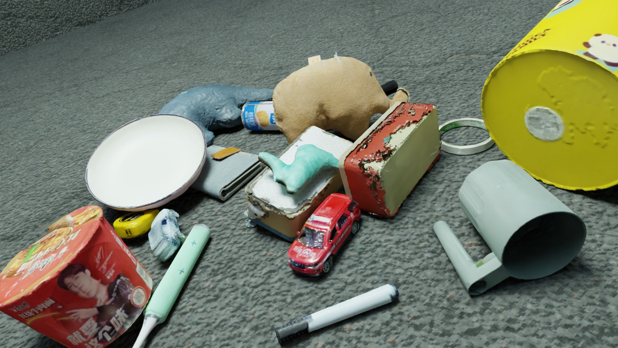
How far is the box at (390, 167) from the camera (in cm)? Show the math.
Endpoints: (436, 106), (358, 205)
True size ≈ 16.6 cm
Size in pixels = sqrt((436 - 358)^2 + (205 - 106)^2) = 126 px
Focal length ≈ 440 px
Distance from the camera = focal length * true size / size in pixels = 440 * 16.6 / 126 = 58.0 cm
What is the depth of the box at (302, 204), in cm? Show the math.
Endpoints: (332, 133), (247, 226)
True size ≈ 17.3 cm
Size in pixels = sqrt((332 - 247)^2 + (226 - 133)^2) = 126 px
Distance from the camera = focal length * true size / size in pixels = 440 * 17.3 / 126 = 60.4 cm
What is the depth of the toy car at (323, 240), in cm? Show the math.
Endpoints: (350, 197), (298, 272)
True size ≈ 11.0 cm
Size in pixels = sqrt((350 - 298)^2 + (272 - 197)^2) = 91 px
Distance from the camera = focal length * true size / size in pixels = 440 * 11.0 / 91 = 53.2 cm
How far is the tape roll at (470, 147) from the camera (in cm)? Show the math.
Endpoints: (440, 142), (494, 142)
True size ≈ 8.0 cm
Size in pixels = 494 - 440 = 54 px
Distance from the camera = focal length * true size / size in pixels = 440 * 8.0 / 54 = 65.2 cm
